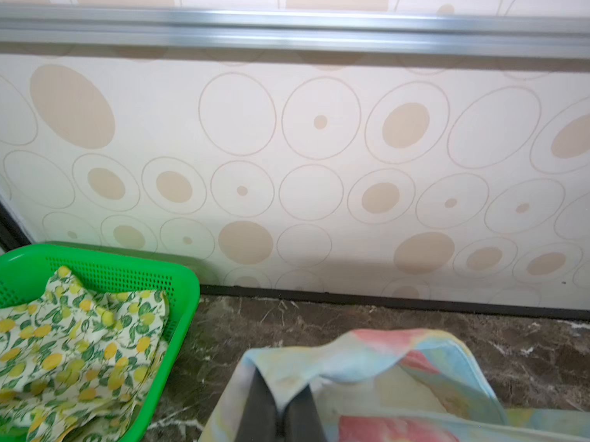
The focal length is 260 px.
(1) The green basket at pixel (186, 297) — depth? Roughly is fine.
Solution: 0.42m
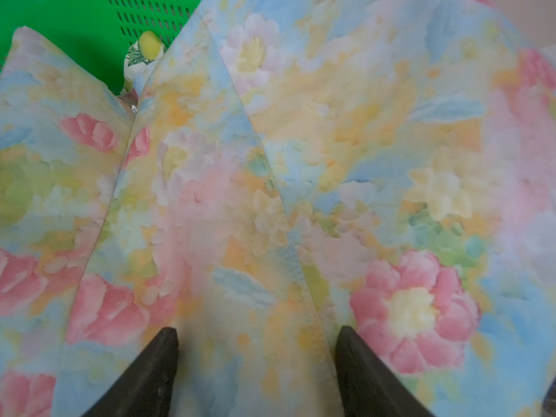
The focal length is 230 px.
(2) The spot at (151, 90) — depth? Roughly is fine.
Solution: 0.17m
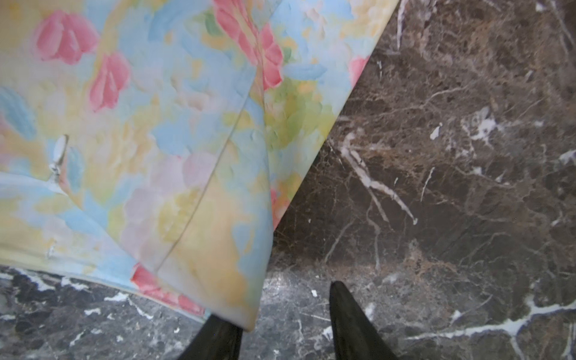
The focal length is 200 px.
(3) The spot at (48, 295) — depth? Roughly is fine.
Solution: 0.12m
